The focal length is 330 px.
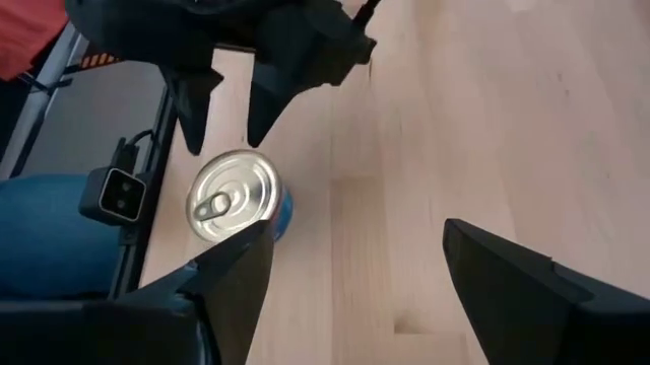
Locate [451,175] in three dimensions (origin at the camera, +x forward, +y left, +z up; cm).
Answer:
(27.3, -10.8, 0.7)

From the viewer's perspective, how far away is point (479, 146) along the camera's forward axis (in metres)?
0.277

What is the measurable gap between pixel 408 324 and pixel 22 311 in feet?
0.784

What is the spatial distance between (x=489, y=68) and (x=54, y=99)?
7.220 feet

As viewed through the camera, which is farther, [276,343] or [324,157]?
[324,157]

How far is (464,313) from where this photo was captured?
9.05 inches

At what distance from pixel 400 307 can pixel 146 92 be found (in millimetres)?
399

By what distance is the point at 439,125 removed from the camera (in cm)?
29.5

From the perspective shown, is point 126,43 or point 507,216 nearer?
point 126,43

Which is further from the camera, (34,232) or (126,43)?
(34,232)

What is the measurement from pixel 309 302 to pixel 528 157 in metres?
0.211

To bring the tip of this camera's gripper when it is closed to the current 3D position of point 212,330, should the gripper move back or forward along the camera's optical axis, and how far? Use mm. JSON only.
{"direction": "back", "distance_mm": 42}

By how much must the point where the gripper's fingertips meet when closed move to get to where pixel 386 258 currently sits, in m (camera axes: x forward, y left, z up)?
(0.150, -0.040, -0.040)

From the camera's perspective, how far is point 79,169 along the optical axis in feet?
4.836

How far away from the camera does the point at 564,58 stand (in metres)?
0.290

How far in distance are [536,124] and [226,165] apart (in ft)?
0.867

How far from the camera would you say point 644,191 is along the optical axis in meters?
0.232

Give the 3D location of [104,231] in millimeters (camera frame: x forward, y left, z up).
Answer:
(365, 244, -54)

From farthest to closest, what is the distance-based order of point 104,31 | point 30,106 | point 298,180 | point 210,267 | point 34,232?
point 30,106
point 34,232
point 298,180
point 104,31
point 210,267

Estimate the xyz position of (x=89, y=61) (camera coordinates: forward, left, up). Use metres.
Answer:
(1.830, 1.306, 0.690)

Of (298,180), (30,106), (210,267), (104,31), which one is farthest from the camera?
(30,106)

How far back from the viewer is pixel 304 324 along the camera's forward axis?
10.05 inches

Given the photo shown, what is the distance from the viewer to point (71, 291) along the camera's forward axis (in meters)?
0.376

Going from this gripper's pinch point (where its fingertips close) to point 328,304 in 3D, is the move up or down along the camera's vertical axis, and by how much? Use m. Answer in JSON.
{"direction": "down", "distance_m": 0.076}

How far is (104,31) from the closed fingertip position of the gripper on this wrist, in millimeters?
147

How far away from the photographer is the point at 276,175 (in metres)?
0.270

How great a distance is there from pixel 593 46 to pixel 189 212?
381mm
